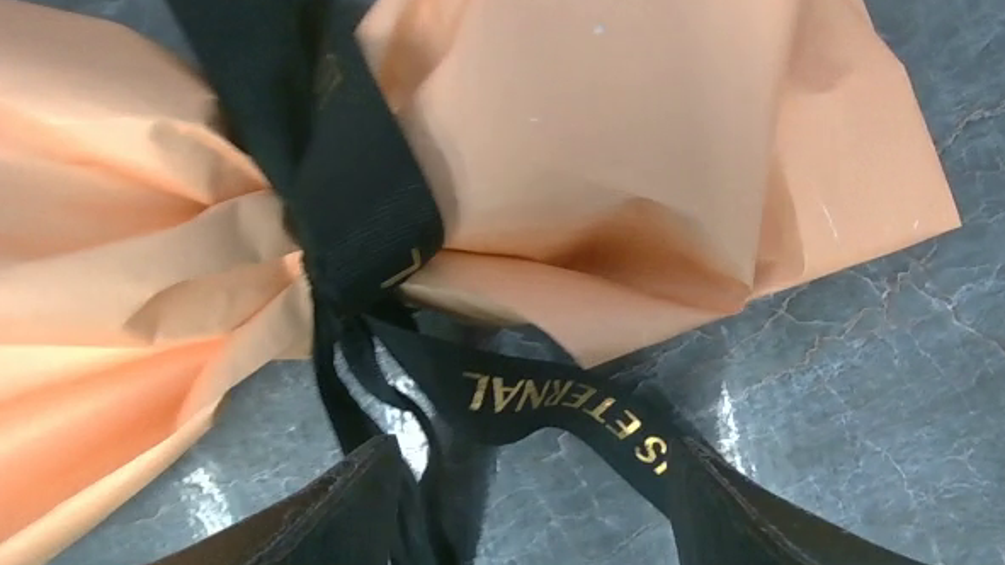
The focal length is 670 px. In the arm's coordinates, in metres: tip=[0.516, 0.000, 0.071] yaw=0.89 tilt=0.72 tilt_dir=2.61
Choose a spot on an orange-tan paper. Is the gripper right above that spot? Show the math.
Orange-tan paper: at (658, 138)
Going straight down, the gripper lands at: (551, 417)
Gap right in the picture ≈ 0.028 m
Gap up in the picture ≈ 0.067 m
Picture right, in the arm's axes = (cos(yaw), sin(yaw)) = (cos(0.89), sin(0.89)) = (0.629, 0.777)
Picture up, in the arm's axes = (-sin(yaw), cos(yaw)) = (-0.777, 0.629)
Move = gap right × picture right + gap up × picture up = 0.028 × (0.629, 0.777) + 0.067 × (-0.777, 0.629) = (-0.034, 0.064) m
Goal = tip + move = (0.516, 0.000) + (-0.034, 0.064) = (0.482, 0.064) m
Distance to move = √((-0.034)² + 0.064²) = 0.072 m
Lined up (within 0.02 m)? 0.072 ≥ 0.02, so no
